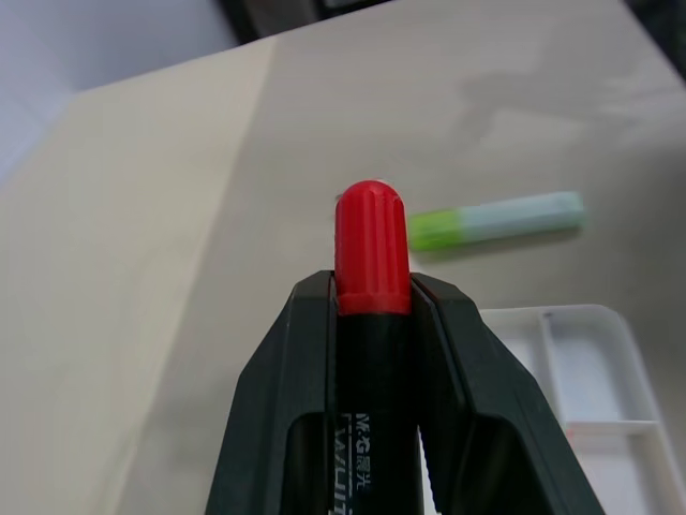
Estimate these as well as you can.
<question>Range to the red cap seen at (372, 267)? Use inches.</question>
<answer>4 in</answer>
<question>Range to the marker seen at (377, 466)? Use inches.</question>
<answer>3 in</answer>
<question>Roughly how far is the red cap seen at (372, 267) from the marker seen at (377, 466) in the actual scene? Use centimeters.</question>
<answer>4 cm</answer>
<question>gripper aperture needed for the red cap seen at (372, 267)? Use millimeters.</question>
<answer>16 mm</answer>
